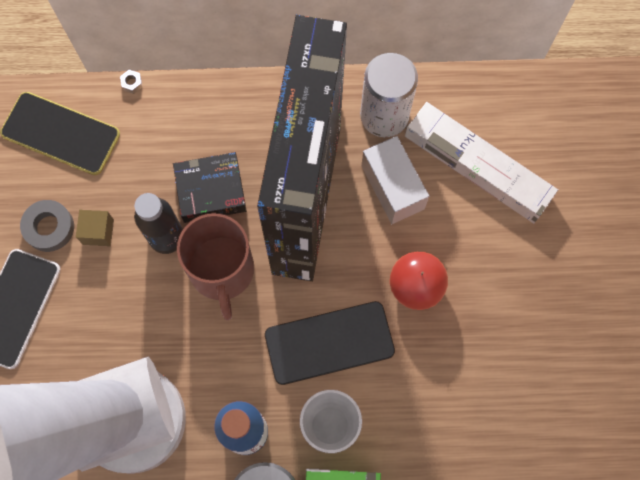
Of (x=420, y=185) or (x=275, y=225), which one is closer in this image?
(x=275, y=225)

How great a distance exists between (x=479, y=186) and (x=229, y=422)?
1.528 feet

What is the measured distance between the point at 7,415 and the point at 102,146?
74.0 centimetres

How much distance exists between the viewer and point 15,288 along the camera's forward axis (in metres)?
1.145

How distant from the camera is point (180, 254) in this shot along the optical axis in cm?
106.9

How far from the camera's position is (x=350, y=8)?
5.447 feet

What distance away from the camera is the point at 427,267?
1095 mm

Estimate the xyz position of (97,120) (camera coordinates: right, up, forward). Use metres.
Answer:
(-0.298, 0.160, 1.207)

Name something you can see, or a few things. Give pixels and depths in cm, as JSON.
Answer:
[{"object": "block", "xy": [94, 228], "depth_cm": 113.7}, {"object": "bottle", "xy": [157, 223], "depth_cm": 106.3}]

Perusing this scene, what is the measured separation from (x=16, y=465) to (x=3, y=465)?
0.088 m

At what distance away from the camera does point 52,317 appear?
3.753 feet

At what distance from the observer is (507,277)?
116.0 centimetres

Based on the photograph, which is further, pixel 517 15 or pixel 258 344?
pixel 517 15

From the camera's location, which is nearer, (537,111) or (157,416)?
(157,416)

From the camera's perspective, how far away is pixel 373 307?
114.0cm

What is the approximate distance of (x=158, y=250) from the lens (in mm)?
1153

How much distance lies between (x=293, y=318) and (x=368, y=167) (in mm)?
216

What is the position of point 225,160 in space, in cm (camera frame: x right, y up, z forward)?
(-12.3, 10.3, 117.0)
